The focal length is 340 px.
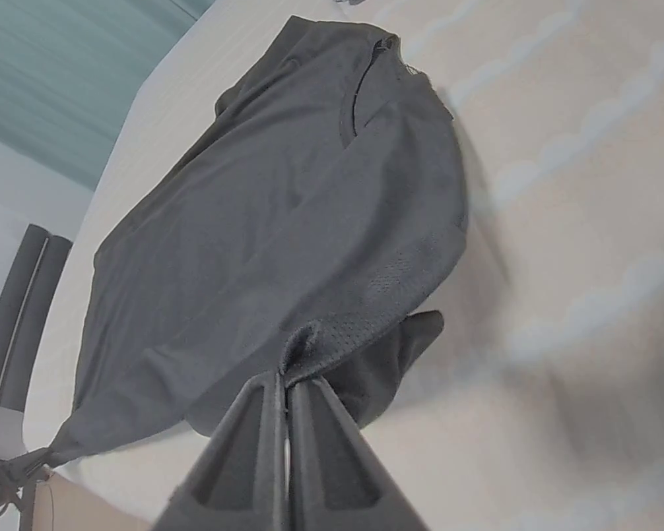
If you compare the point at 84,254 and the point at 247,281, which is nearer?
the point at 247,281

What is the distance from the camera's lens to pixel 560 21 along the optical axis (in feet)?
0.549

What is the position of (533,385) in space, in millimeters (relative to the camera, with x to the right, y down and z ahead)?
(87, 53, 139)

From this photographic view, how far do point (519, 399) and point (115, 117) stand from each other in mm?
2279

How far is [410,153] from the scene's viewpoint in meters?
0.195

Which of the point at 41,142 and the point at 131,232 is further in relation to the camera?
the point at 41,142

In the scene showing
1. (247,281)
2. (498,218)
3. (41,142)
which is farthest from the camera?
(41,142)

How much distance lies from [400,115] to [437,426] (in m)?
0.175

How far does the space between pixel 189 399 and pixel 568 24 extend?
0.383 meters

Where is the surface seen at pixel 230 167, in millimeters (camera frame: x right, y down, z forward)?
(-112, -107, 357)

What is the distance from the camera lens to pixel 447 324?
170mm

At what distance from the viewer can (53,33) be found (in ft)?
3.705

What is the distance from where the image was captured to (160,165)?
529 mm

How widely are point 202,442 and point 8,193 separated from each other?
2527mm

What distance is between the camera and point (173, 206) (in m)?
0.416

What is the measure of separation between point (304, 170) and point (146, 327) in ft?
0.816

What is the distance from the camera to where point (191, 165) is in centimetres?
41.5

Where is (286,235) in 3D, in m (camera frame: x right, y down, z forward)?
(-0.032, -0.021, 0.241)

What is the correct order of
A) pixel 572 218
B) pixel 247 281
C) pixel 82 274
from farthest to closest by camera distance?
1. pixel 82 274
2. pixel 247 281
3. pixel 572 218

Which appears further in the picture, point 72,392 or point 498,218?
point 72,392

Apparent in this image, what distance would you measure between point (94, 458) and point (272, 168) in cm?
41.3

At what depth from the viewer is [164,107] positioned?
709 mm

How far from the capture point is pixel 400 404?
17.0cm
